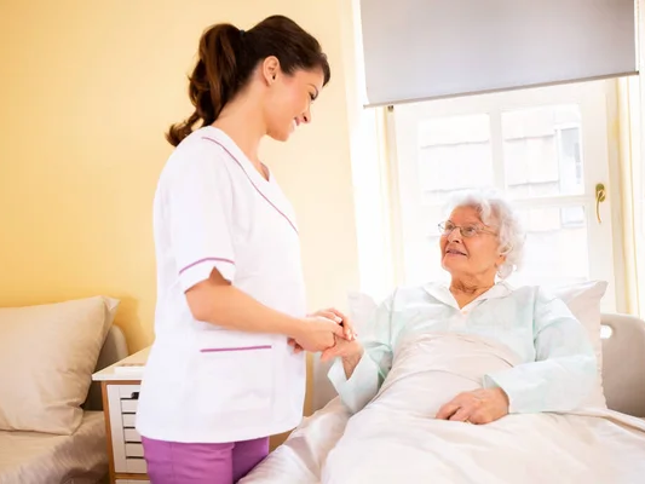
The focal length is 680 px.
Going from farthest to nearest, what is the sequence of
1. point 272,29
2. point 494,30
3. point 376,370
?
point 494,30 → point 376,370 → point 272,29

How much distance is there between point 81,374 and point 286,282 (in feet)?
4.38

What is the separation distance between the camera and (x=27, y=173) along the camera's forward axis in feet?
8.64

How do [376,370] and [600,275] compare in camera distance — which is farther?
[600,275]

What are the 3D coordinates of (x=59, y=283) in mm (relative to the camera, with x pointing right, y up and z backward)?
(-1028, -163, -2628)

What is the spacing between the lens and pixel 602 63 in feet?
7.18

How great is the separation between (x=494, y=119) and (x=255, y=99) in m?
1.46

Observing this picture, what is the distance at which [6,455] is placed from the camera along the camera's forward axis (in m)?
1.99

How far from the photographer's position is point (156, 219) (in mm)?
1231

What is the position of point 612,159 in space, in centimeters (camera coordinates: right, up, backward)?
(104, 30, -243)

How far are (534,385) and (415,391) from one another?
10.8 inches

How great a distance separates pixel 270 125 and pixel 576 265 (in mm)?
1594

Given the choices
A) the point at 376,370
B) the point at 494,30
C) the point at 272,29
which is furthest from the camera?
the point at 494,30

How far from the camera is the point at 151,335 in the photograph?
2557mm

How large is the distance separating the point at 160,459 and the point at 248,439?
17cm

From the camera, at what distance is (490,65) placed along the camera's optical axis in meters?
2.28

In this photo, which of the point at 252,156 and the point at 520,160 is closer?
the point at 252,156

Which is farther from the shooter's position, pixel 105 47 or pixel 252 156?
pixel 105 47

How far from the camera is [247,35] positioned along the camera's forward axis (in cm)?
133

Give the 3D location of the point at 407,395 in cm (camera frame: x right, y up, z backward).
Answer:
(20, -37, -163)

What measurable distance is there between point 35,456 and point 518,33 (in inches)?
79.6

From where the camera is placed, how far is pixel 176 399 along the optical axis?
4.02 feet

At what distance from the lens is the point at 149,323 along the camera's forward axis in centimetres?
256
